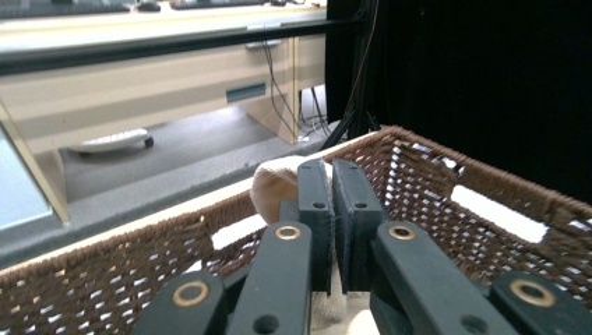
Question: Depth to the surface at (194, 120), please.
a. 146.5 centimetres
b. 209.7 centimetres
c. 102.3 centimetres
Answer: b. 209.7 centimetres

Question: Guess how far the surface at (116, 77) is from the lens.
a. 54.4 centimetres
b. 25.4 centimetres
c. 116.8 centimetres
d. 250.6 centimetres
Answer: c. 116.8 centimetres

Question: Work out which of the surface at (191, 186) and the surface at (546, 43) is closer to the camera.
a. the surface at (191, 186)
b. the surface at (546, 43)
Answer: b. the surface at (546, 43)

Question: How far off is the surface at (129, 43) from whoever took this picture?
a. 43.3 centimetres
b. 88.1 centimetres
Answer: b. 88.1 centimetres

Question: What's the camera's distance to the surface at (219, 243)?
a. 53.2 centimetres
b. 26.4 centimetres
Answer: b. 26.4 centimetres

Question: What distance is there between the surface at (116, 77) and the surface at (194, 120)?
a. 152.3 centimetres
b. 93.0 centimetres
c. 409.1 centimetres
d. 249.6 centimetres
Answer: b. 93.0 centimetres

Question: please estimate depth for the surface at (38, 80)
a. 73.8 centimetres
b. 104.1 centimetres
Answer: b. 104.1 centimetres

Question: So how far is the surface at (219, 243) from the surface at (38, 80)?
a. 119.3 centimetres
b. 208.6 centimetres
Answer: a. 119.3 centimetres

